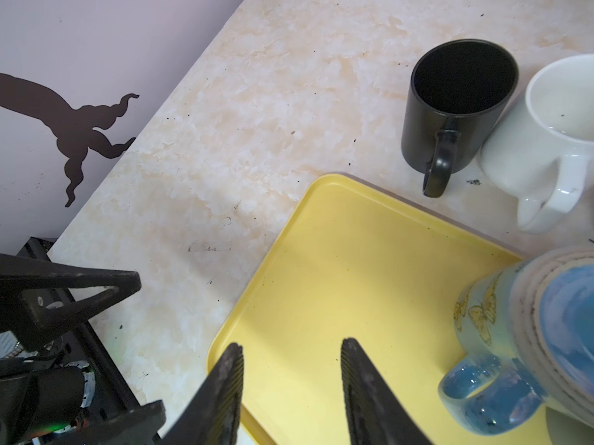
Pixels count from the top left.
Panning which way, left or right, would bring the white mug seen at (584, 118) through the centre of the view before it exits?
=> Right
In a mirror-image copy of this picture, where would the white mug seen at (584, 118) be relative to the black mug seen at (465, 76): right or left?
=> Left
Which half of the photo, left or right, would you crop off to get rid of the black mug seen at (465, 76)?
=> Right
